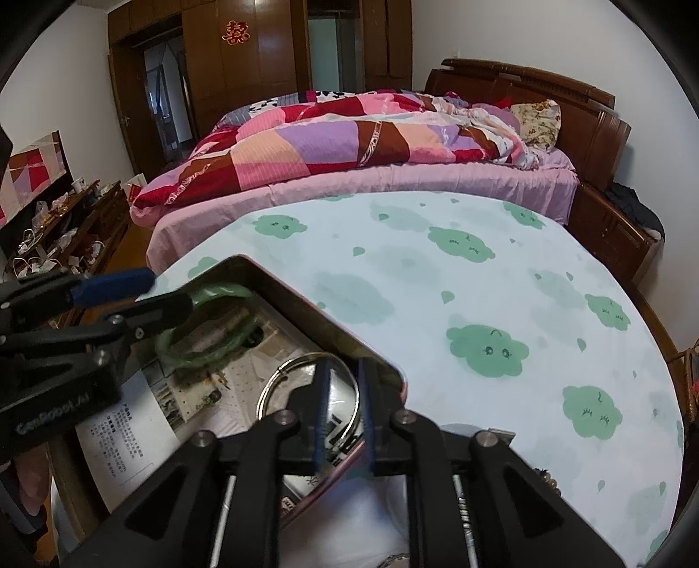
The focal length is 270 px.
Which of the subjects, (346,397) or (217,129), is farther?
(217,129)

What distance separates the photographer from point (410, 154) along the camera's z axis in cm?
78.7

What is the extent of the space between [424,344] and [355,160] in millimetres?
736

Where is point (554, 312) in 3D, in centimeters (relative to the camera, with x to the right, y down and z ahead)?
(18.7, 1.2, 18.1)

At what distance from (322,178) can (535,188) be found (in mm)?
923

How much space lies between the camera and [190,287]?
6.36 inches

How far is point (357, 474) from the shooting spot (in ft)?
0.40

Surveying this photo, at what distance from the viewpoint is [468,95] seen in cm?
152.4

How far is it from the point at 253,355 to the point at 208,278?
6.2 cm

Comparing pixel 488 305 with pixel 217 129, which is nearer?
pixel 488 305

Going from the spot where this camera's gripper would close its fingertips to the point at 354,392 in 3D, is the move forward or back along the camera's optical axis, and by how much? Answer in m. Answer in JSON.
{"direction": "forward", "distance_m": 0.025}

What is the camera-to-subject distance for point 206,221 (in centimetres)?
67.7

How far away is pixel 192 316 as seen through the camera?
0.581ft

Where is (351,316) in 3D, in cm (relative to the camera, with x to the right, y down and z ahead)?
(0.7, 1.3, 19.7)

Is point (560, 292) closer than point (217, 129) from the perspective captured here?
Yes

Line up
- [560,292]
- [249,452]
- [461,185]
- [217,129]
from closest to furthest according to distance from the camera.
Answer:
[249,452] → [560,292] → [461,185] → [217,129]

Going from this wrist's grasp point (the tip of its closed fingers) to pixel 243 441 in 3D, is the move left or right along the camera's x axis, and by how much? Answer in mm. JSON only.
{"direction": "left", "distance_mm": 31}

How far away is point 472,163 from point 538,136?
26.52 inches

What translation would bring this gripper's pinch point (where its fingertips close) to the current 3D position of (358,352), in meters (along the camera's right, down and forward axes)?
(0.008, -0.009, 0.008)

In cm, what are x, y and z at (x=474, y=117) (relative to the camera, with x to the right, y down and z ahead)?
(67.9, -91.9, 100.7)

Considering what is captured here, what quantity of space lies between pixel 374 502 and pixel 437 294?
0.16 metres

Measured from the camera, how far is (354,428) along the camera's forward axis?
137 mm

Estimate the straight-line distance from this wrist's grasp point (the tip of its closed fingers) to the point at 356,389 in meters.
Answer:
0.03

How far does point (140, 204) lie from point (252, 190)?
0.39 meters

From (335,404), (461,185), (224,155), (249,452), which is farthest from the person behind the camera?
(461,185)

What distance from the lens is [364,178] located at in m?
0.75

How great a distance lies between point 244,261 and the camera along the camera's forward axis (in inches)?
7.09
